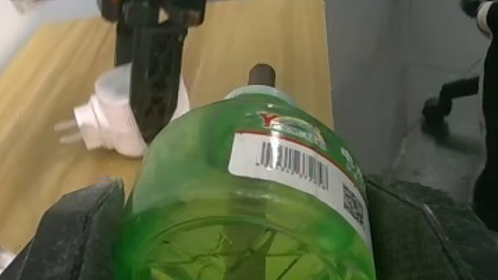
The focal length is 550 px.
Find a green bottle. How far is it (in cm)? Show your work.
Pixel: (244, 227)
Edge pixels: (119, 239), (367, 217)
Size in the image = √((367 - 119)² + (239 - 217)²) = 249 px
Physical size ≈ 3.9 cm
Distance = focal length · physical size / size in the image = 550 · 3.9 / 249 = 8.6 cm
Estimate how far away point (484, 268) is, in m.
0.066
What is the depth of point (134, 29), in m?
0.287
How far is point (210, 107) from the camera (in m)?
0.101
